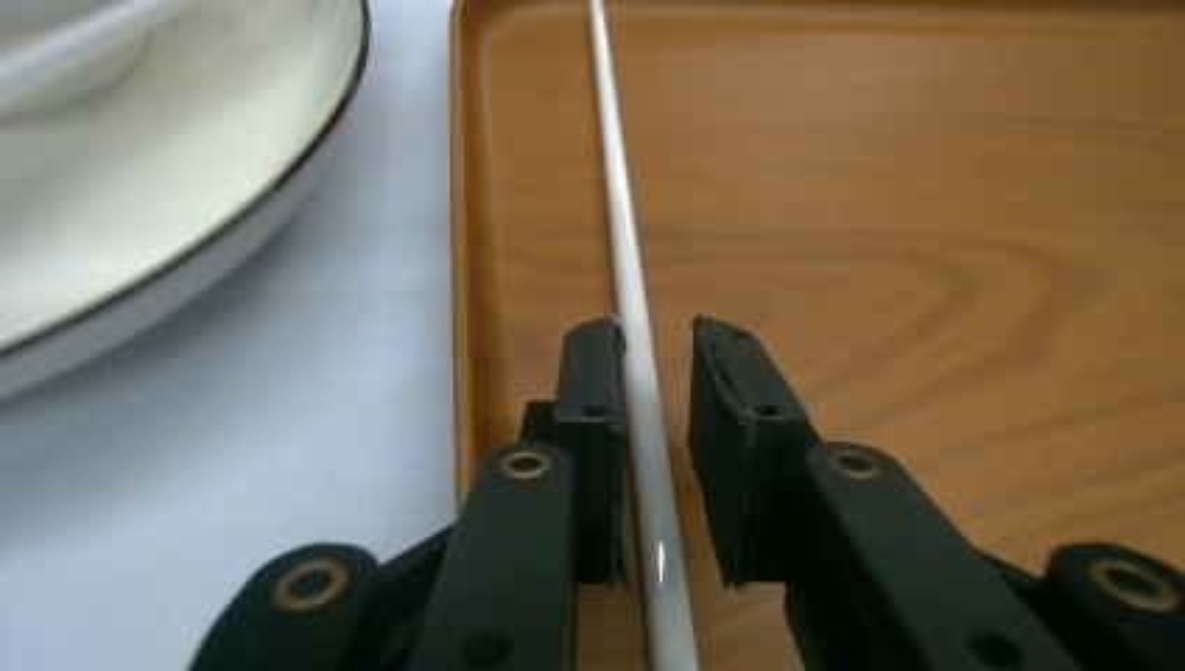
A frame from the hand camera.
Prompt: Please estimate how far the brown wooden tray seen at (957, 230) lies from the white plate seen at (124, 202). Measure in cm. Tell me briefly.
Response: It's about 19.6 cm.

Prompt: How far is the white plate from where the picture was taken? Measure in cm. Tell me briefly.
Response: Maybe 12.9 cm.

